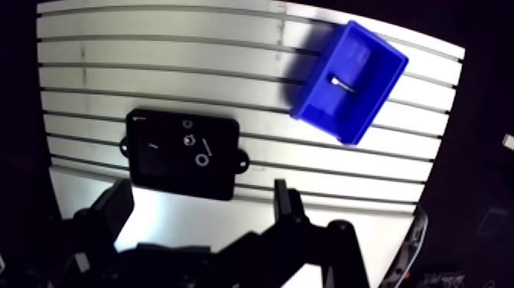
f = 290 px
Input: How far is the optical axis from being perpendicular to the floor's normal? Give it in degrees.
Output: 67
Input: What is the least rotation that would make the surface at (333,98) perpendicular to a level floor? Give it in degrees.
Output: 89
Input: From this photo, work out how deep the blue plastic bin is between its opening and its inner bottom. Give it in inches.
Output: 2.9
